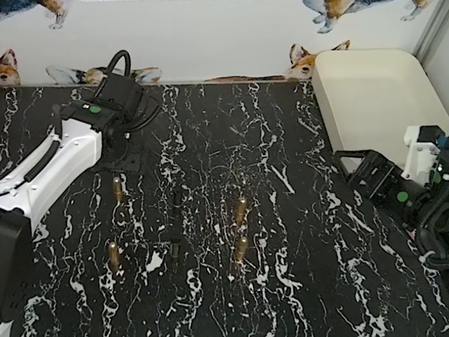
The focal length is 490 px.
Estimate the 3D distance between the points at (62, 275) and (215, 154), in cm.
42.0
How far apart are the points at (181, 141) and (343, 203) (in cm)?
37.3
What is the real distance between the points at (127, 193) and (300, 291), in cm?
39.3
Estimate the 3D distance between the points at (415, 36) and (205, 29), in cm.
51.7
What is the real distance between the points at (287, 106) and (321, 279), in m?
0.439
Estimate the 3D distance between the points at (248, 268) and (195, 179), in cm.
22.5
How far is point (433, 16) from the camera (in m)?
1.131
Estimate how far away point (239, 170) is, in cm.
107.7
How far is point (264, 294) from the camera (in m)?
0.893
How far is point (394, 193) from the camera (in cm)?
70.3
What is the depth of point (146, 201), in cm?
102.4
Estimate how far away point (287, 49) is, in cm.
121.2
